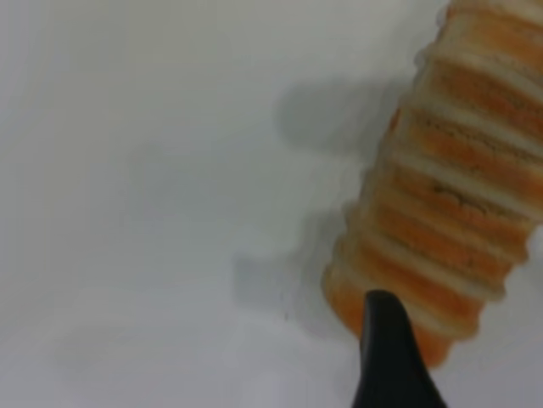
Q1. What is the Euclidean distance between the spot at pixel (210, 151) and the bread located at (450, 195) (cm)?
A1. 10.9

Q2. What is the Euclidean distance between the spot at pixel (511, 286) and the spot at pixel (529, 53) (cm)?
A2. 9.7

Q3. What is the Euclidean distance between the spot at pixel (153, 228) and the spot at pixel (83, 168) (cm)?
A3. 4.4

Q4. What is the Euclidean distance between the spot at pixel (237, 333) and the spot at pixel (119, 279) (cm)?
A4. 6.4

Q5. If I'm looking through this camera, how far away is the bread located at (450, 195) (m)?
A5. 0.182

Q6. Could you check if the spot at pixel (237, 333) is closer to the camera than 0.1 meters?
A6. no

